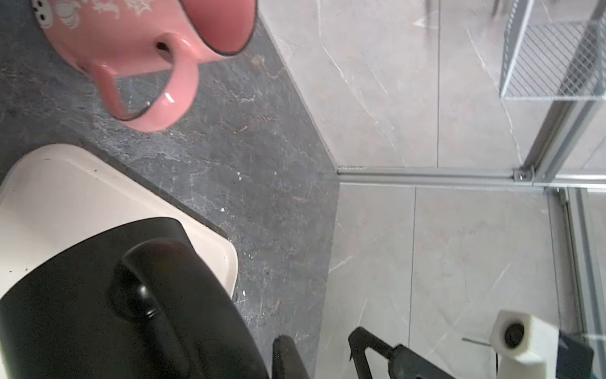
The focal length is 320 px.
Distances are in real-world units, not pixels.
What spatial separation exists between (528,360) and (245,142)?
0.331 metres

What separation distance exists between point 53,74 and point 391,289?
0.780 m

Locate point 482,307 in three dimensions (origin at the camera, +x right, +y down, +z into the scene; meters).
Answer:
(0.358, 0.226, 0.755)

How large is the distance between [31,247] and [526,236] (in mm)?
872

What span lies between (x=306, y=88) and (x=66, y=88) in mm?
482

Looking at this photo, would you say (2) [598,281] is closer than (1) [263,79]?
No

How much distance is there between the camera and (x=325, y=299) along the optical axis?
33.35 inches

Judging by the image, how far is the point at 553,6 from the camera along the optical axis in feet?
1.461

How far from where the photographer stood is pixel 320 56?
0.559 meters

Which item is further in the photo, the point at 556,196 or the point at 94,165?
the point at 556,196

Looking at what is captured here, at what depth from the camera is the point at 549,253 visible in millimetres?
759

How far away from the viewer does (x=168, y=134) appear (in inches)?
11.51

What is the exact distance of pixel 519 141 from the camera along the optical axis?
709 mm

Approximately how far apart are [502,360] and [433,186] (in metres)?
0.637

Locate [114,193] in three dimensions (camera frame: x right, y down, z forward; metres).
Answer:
(-0.148, 0.003, 0.235)

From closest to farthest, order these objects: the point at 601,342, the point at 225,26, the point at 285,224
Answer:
the point at 225,26, the point at 285,224, the point at 601,342

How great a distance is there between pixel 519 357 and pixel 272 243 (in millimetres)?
328

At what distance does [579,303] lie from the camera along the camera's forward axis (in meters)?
0.702

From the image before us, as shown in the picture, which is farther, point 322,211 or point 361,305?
point 361,305

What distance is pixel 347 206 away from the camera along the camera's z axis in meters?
0.921

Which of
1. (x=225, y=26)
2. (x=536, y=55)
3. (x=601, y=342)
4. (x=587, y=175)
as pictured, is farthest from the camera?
(x=587, y=175)

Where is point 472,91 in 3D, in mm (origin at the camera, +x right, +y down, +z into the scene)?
(278, -156, 600)

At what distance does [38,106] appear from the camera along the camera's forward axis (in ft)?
0.594
